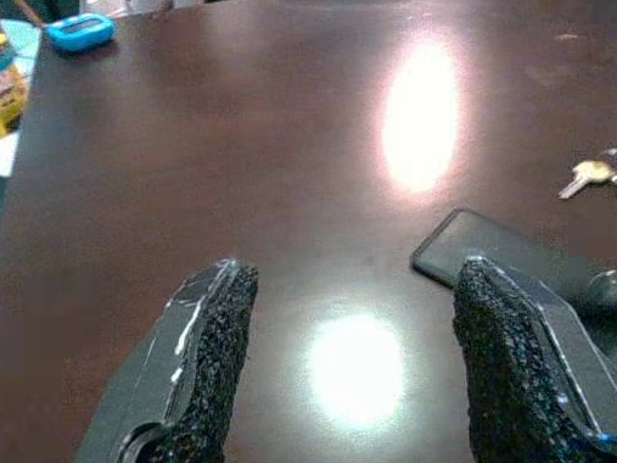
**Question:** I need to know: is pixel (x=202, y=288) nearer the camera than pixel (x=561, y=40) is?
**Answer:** Yes

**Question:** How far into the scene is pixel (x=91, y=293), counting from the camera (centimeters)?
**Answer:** About 28.9 centimeters

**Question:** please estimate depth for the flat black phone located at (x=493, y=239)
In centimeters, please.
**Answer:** About 30.0 centimeters

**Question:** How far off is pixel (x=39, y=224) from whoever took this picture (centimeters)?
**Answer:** About 33.5 centimeters

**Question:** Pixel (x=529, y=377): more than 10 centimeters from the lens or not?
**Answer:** No

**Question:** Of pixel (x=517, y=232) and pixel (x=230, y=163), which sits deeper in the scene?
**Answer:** Pixel (x=230, y=163)

